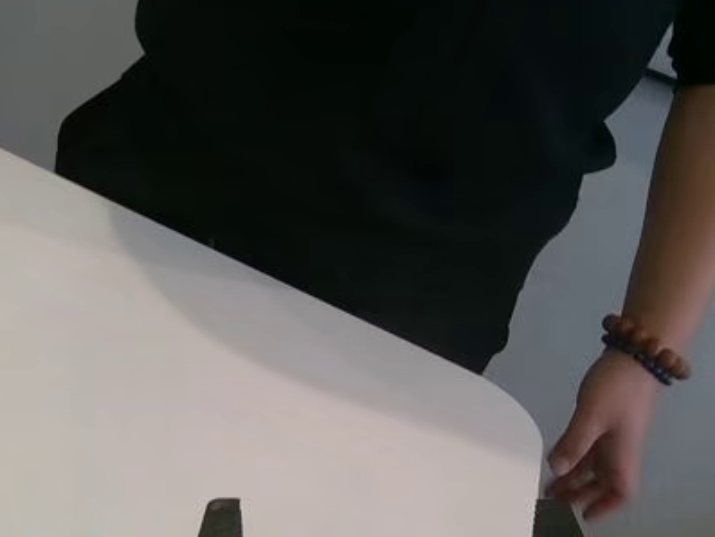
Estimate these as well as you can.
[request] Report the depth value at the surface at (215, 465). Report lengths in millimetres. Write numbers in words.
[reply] Three hundred thirteen millimetres.
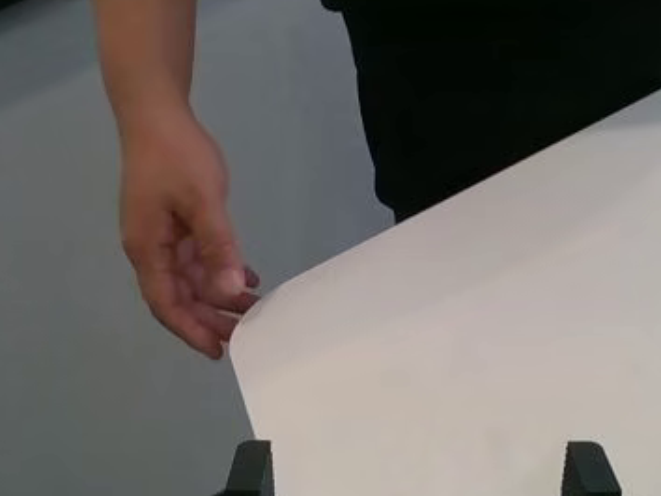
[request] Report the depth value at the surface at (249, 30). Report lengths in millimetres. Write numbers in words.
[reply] One thousand one hundred seventy-six millimetres.
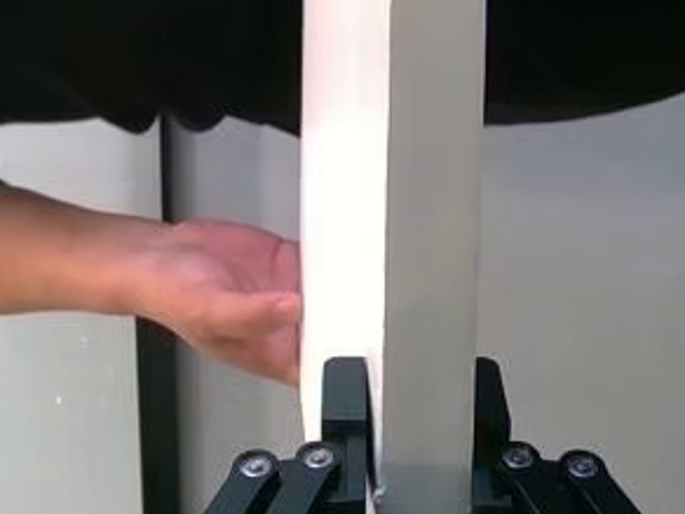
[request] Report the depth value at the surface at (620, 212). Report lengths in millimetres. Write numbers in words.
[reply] One thousand two hundred sixty-six millimetres.
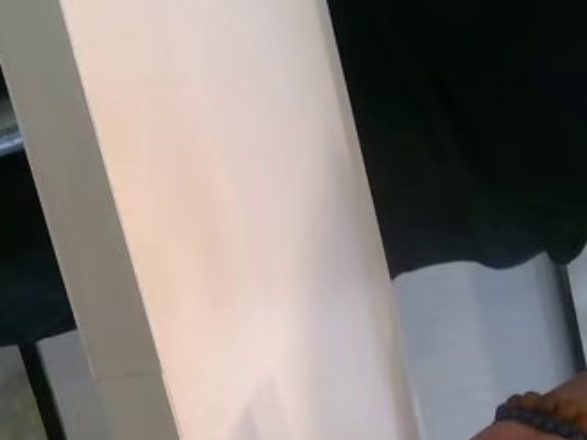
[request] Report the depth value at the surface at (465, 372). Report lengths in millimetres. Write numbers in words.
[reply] One thousand two hundred forty-four millimetres.
